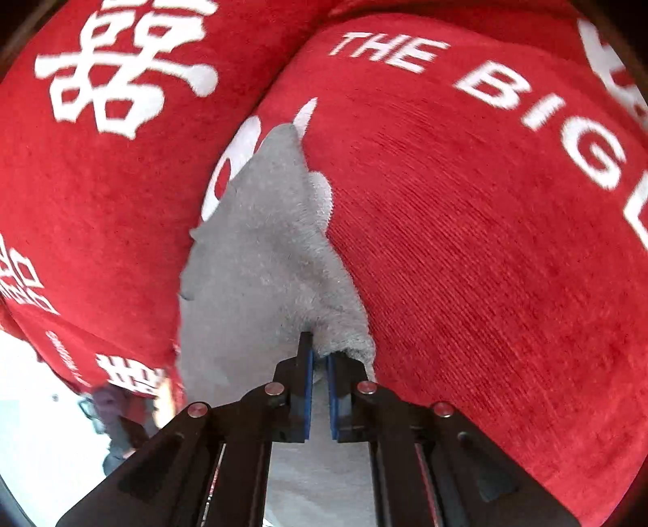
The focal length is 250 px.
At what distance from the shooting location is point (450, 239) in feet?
0.310

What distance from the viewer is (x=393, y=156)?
0.113 m

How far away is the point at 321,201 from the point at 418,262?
7.1 cm

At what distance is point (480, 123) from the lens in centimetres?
8.1

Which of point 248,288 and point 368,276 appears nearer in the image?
point 368,276

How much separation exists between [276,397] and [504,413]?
9.6 cm

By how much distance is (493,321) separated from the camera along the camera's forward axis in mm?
81

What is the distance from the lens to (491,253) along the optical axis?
0.269 feet

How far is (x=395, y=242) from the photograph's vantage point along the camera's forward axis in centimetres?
11.3

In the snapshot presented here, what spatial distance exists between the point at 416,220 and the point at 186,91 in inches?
8.81

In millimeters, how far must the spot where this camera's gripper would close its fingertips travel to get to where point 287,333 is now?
32

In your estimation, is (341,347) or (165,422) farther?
(165,422)

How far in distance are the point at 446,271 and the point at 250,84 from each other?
24.2 centimetres

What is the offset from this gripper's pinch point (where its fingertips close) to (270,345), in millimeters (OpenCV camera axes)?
(-34, 13, 41)

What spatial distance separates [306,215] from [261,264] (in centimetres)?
5.5

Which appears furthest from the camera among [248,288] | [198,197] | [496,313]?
[198,197]

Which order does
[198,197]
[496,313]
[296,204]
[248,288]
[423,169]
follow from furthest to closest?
[198,197]
[248,288]
[296,204]
[423,169]
[496,313]

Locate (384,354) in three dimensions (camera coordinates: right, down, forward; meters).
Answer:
(0.034, 0.039, 0.116)

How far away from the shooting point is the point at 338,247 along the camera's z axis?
0.453ft

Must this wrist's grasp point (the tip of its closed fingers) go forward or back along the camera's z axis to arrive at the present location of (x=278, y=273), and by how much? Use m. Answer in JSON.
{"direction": "forward", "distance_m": 0.031}

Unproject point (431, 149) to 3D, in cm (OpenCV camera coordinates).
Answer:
(5.5, -6.0, 9.9)

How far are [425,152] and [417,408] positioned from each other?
10.9 cm

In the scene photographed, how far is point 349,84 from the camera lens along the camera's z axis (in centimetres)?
13.4

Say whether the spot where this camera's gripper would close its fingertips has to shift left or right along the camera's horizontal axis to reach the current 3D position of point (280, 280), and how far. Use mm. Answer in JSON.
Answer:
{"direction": "left", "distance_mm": 25}

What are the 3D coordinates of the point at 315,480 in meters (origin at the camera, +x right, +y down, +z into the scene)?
(-0.001, 0.155, 0.141)

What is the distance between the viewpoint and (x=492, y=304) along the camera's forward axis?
81mm
